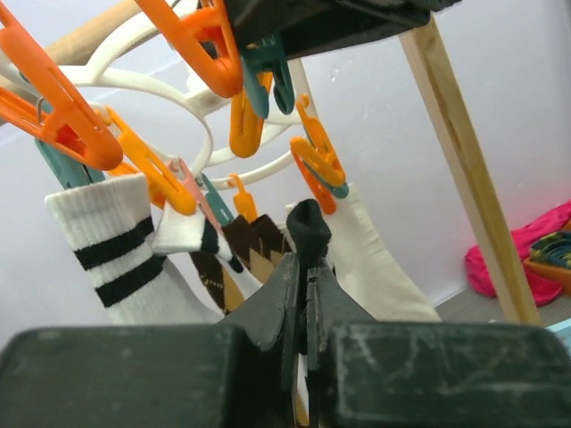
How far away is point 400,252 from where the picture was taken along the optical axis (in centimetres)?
70.7

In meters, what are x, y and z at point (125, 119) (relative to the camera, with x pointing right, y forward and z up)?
(-0.245, 0.607, 0.146)

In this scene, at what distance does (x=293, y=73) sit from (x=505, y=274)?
22.3 centimetres

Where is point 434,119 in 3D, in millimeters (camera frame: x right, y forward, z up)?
(113, 287, 72)

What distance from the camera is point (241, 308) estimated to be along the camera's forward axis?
92mm

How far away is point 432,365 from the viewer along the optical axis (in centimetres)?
3.1

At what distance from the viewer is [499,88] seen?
2.181 ft

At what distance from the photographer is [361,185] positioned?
673mm

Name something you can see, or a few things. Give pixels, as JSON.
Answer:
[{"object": "black sock", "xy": [307, 226]}, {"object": "plain white sock", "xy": [368, 259]}]

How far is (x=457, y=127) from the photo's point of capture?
0.26 meters

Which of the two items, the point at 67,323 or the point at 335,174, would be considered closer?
the point at 335,174

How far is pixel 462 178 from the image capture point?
28.4cm

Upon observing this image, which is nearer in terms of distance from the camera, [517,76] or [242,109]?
[242,109]

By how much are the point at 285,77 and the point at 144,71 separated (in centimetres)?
51.5

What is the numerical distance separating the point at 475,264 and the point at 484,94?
0.31 meters

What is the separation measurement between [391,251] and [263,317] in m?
0.65

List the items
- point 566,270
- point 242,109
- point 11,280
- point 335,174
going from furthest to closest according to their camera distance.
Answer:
1. point 11,280
2. point 566,270
3. point 335,174
4. point 242,109

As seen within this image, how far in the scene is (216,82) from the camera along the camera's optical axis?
14.0cm
